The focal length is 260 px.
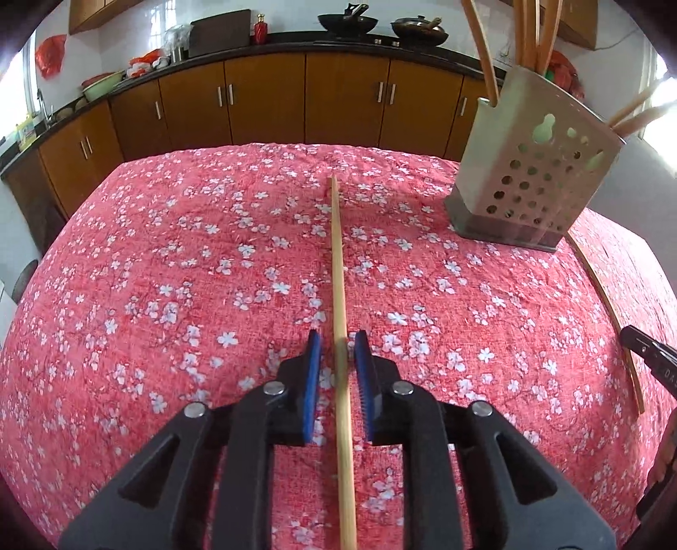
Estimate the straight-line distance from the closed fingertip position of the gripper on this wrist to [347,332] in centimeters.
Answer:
0.9

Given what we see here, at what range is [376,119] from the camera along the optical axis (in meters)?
1.098

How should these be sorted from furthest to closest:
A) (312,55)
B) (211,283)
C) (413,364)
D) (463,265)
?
1. (312,55)
2. (463,265)
3. (211,283)
4. (413,364)

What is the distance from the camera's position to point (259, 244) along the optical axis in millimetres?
173

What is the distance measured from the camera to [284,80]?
91.8cm

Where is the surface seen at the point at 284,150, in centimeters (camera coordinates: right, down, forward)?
(-6.1, -14.3, 26.8)

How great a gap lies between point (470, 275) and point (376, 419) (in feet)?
0.446

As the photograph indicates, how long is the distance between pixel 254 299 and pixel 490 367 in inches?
5.63

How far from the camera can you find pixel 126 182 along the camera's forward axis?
9.07 inches

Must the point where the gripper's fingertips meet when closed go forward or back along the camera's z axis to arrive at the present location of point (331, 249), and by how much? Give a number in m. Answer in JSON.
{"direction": "forward", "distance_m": 0.044}

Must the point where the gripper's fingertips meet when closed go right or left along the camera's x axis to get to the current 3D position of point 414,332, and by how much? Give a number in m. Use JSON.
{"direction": "right", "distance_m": 0.043}

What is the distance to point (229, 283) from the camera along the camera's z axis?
0.495 ft

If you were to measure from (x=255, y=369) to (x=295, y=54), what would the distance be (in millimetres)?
1247

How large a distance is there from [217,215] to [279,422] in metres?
0.174

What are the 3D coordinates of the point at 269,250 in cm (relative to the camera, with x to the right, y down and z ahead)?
(-4.6, -1.8, 17.1)

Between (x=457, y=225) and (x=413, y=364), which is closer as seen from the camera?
(x=413, y=364)

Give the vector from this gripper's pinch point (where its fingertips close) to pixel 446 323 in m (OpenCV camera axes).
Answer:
(0.064, -0.007, 0.012)

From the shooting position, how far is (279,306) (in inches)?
5.63

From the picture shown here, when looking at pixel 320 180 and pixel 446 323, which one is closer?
pixel 446 323

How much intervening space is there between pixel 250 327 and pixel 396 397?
89mm

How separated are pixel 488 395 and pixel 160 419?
17.3 centimetres

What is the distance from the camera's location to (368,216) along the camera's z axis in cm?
19.9

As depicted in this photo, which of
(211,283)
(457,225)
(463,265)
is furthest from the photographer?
(457,225)

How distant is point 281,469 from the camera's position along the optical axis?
0.293 ft

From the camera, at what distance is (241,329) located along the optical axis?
132mm

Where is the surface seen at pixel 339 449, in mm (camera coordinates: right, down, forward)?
(1, 76, 96)
